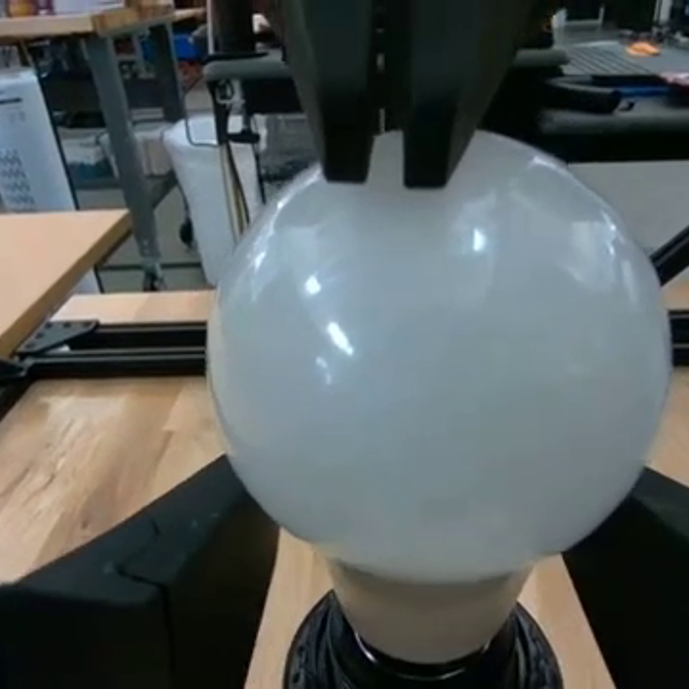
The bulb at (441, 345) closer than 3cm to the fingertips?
No
